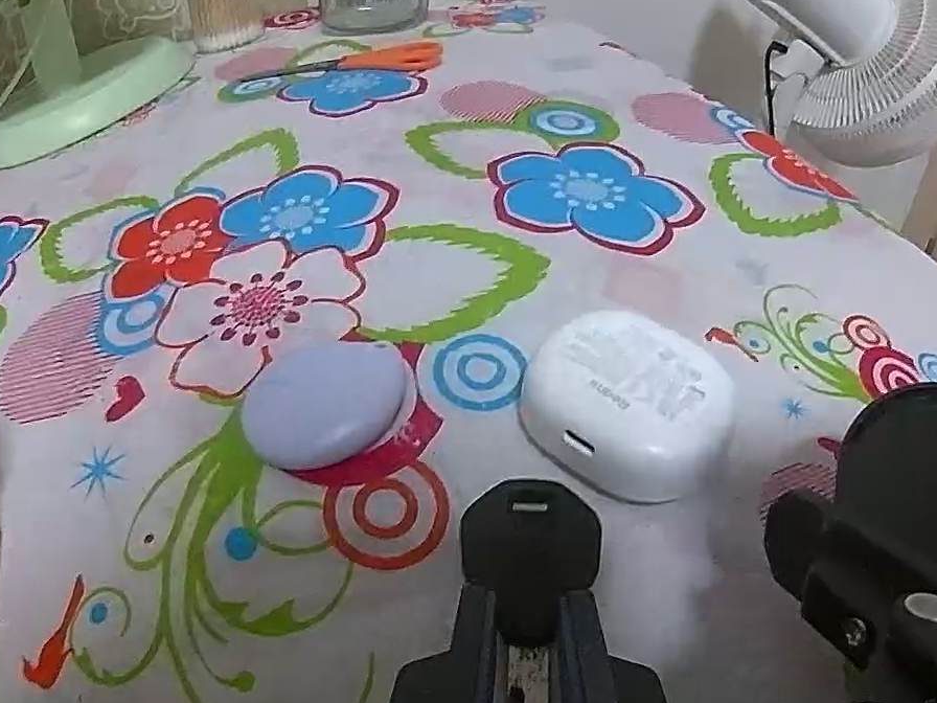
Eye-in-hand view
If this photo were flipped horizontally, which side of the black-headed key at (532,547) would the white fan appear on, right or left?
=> Left
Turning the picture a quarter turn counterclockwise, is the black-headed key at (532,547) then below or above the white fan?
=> Below
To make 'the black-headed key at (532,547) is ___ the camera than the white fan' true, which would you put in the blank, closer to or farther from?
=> Closer to
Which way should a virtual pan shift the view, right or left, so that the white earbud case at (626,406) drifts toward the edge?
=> Left
